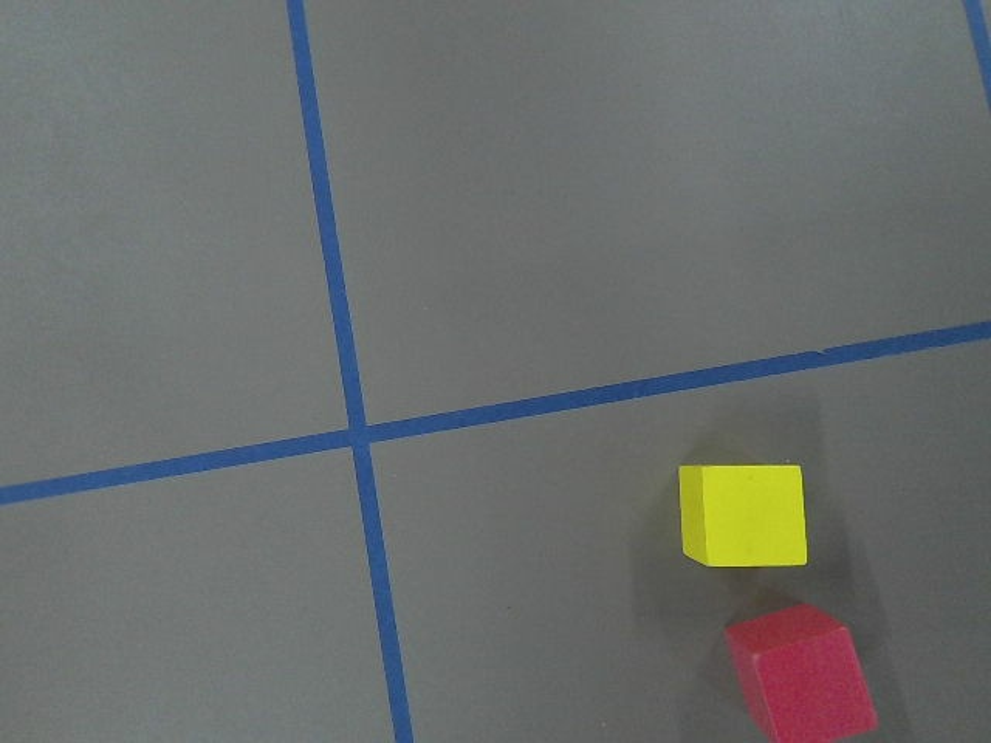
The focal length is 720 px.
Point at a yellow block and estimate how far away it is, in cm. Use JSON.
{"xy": [740, 510], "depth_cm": 35.4}
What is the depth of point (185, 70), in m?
0.43
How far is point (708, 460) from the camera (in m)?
0.41
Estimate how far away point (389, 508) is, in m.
0.41
